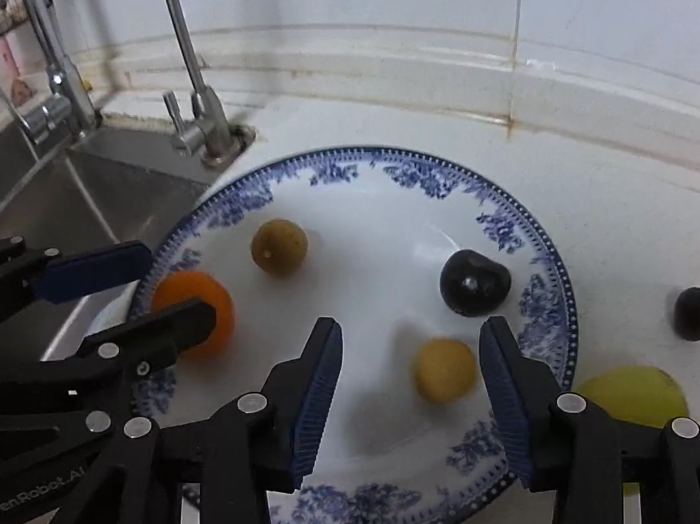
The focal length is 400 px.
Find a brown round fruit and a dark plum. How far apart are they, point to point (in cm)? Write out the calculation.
Brown round fruit: at (278, 248), depth ≈ 18.4 cm
Dark plum: at (475, 283), depth ≈ 16.4 cm
Gap across the image ≈ 9.1 cm
Depth gap = 18.4 − 16.4 = 2.0 cm
Total distance = √(gap across the image² + depth gap²) = √(9.1² + 2.0²) = 9.3 cm
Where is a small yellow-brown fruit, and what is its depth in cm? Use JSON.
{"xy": [444, 369], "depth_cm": 13.8}
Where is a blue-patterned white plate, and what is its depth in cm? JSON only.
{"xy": [541, 293], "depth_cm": 17.2}
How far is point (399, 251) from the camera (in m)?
0.202
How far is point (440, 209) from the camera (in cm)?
21.7
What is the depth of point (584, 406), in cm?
7.4
